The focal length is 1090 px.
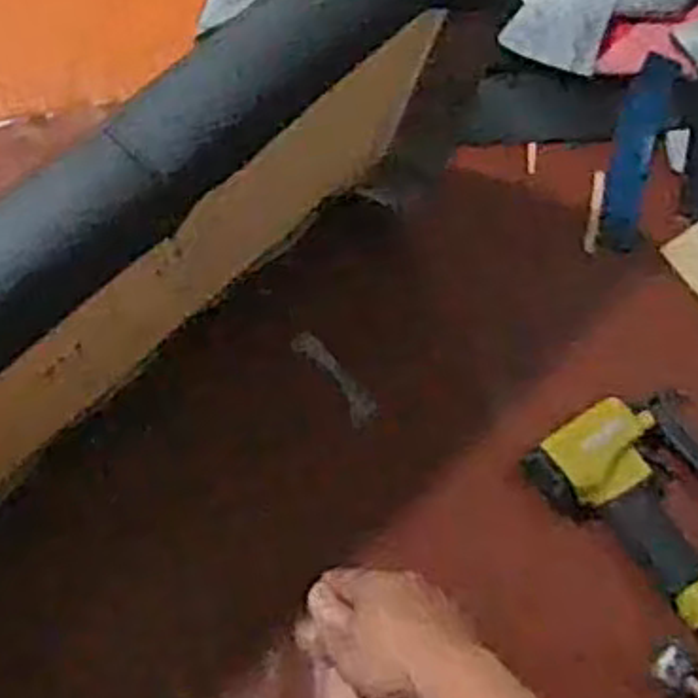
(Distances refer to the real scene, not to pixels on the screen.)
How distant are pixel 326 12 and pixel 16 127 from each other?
0.452m

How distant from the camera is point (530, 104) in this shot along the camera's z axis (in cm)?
100.9

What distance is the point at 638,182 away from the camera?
1.005 metres

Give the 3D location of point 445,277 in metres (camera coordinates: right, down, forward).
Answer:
(0.080, -0.063, 0.943)

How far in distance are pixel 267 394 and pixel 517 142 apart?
13.41 inches

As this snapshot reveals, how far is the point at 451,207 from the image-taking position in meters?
0.948

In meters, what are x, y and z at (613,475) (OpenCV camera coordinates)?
(0.198, 0.093, 0.885)

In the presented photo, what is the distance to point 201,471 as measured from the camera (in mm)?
850

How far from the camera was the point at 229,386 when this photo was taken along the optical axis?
874 mm

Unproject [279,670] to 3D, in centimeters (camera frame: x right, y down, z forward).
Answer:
(-5.5, 23.7, 84.5)

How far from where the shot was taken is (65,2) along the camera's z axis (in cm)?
102.8

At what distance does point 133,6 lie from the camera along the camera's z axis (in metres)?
1.024

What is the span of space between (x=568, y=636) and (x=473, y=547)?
90mm

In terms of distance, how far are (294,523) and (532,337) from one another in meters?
0.256

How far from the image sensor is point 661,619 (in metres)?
0.861

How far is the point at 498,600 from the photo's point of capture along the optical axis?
2.861 ft
